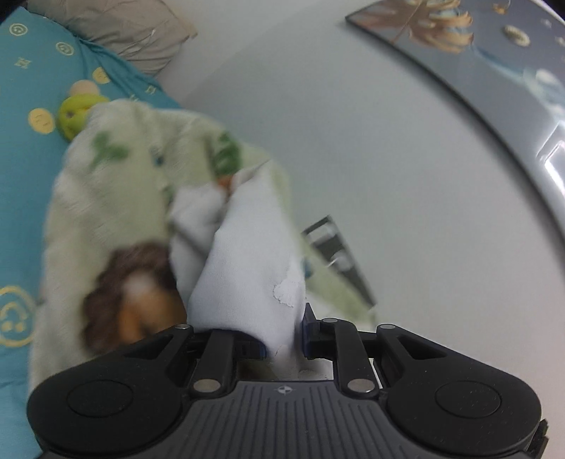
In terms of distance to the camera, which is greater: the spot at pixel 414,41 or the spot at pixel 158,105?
It would be the spot at pixel 158,105.

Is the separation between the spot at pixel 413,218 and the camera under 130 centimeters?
Yes

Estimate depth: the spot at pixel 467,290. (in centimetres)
Estimated at 46 centimeters.

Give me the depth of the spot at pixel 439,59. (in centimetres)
Approximately 51 centimeters.

